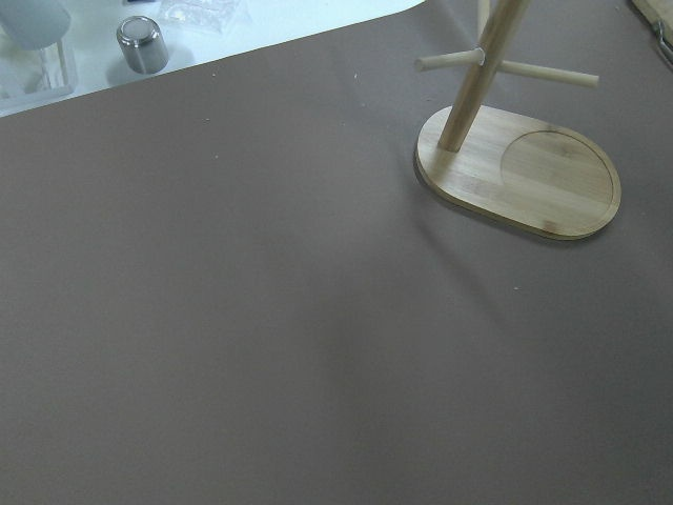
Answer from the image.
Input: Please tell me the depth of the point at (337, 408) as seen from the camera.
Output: 413 mm.
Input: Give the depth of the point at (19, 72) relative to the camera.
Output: 651 mm.
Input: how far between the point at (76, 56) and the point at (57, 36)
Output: 95 mm.
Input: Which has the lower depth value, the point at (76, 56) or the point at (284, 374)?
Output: The point at (284, 374).
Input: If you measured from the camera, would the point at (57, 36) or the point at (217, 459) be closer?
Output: The point at (217, 459).
